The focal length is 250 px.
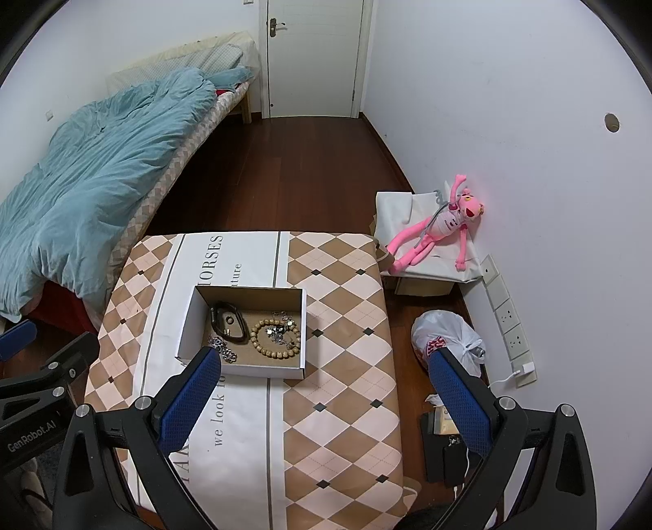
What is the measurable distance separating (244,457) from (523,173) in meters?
0.902

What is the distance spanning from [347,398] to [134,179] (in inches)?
29.18

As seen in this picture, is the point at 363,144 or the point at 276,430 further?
the point at 363,144

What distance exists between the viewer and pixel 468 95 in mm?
635

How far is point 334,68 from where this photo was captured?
1650mm

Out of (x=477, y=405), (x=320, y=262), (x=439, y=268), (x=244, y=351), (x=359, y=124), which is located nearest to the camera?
(x=477, y=405)

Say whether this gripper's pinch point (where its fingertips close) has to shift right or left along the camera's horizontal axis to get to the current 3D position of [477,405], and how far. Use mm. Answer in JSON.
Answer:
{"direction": "right", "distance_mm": 51}

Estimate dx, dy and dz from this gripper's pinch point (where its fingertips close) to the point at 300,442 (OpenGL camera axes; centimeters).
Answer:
(-3.4, -19.5, -17.0)

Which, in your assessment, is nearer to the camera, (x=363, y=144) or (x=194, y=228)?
(x=194, y=228)

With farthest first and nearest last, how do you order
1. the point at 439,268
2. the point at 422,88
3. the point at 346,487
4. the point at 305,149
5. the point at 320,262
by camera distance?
the point at 305,149 > the point at 422,88 > the point at 439,268 > the point at 320,262 > the point at 346,487

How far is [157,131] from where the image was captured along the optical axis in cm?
63.8

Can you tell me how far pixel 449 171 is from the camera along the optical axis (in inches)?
35.25

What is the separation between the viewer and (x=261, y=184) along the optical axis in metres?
1.366

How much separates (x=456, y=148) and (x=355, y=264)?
0.752 meters

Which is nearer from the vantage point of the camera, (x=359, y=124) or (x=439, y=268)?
(x=439, y=268)

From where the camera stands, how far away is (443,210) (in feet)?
2.655

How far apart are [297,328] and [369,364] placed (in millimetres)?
129

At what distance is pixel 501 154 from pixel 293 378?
83.2 cm

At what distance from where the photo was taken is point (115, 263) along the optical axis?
48.3cm

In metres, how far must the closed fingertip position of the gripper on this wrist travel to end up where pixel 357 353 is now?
0.271

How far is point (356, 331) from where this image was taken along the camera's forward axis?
1.327 feet

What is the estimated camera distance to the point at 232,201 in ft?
4.163

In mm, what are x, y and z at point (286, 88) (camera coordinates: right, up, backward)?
(-342, 1712, -1786)

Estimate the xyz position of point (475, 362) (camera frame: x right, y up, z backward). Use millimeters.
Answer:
(491, -275, -677)

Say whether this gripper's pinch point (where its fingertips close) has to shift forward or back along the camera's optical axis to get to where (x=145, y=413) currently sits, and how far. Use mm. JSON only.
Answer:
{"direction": "back", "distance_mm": 72}

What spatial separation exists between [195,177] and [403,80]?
4.731ft

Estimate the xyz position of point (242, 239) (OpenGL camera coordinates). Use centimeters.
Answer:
(-17.2, 8.0, -50.9)
